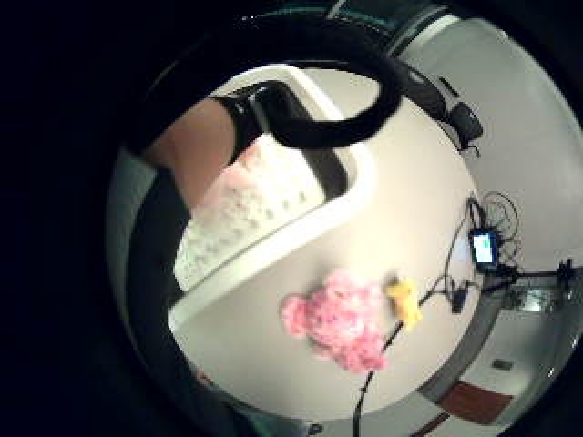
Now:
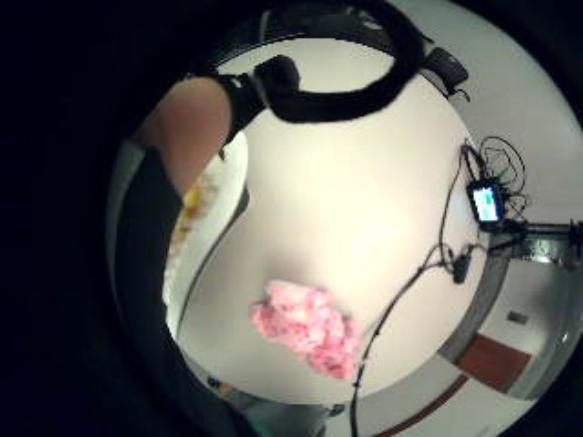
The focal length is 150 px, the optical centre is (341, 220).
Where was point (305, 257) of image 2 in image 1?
[353, 264]
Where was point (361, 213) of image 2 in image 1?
[396, 239]
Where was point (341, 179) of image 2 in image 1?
[386, 212]
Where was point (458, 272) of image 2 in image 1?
[456, 302]
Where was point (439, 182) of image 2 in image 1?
[447, 224]
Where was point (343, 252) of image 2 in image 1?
[380, 265]
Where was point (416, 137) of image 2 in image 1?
[436, 190]
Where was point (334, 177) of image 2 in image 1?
[382, 209]
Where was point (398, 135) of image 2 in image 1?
[424, 187]
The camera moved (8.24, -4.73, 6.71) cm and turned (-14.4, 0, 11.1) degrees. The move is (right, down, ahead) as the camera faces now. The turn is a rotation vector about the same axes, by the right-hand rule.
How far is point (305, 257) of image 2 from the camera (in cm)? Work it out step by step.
Match in image 1: (353, 264)
Lens distortion: small
With the camera's turn undone = (353, 264) rotated by (14.4, 0, -11.1) degrees = (357, 222)
Parallax in x = 357 − 305 = 52 px
Pixels from centre = 357 − 341 = 16 px
Depth = (focal length × move right − pixels from centre × move ahead) / parallax = (150 × 8.24 − 16 × 6.71) / 52 = (1236 − 107.36) / 52 = 1128.64 / 52 = 21.7 cm
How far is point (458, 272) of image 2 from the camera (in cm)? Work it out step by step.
Match in image 1: (456, 302)
Lens distortion: too large to triangulate
Depth ≈ 30.3 cm
